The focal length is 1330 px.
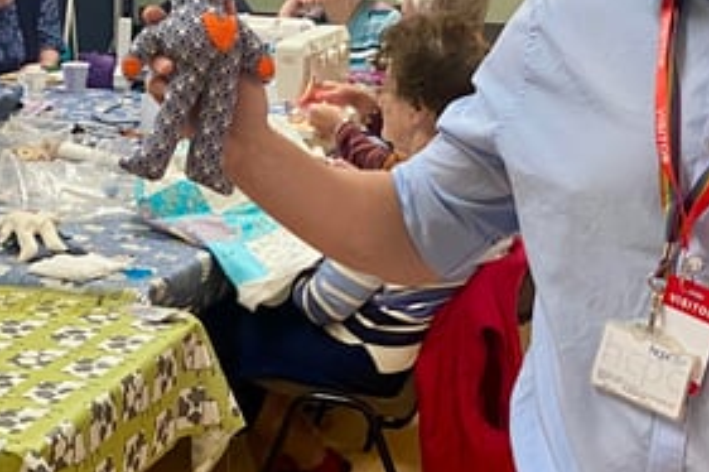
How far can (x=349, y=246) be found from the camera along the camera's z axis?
4.41 ft

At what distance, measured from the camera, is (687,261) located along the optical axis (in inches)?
43.0

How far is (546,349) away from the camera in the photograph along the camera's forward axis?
1205 mm

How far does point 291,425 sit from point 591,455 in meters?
2.10

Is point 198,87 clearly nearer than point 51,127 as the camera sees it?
Yes

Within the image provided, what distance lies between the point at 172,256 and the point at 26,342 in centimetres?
52

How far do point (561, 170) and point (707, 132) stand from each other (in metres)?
0.13

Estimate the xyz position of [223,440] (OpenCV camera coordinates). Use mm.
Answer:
(-240, 370, 2429)

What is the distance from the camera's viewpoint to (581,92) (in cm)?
115

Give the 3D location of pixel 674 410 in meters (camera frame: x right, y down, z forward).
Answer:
(0.25, 0.14, 1.08)

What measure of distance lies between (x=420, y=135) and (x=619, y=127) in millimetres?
1702

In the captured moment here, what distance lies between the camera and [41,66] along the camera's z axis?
4.62 metres

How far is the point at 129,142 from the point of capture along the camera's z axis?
346 centimetres

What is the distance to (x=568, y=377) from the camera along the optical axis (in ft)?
3.83

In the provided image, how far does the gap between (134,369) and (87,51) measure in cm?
399

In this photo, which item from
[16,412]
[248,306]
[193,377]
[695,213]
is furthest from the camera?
[248,306]

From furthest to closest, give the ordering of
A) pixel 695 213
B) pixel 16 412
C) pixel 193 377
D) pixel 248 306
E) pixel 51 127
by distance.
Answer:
pixel 51 127 > pixel 248 306 > pixel 193 377 > pixel 16 412 > pixel 695 213

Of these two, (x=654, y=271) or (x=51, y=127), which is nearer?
(x=654, y=271)

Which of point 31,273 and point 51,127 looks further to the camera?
point 51,127

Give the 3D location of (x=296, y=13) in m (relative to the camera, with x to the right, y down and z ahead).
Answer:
(-0.22, -0.83, 4.94)

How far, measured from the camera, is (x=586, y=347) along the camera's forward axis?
3.78 ft

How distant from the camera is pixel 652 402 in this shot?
110 cm

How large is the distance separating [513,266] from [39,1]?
3.01 m
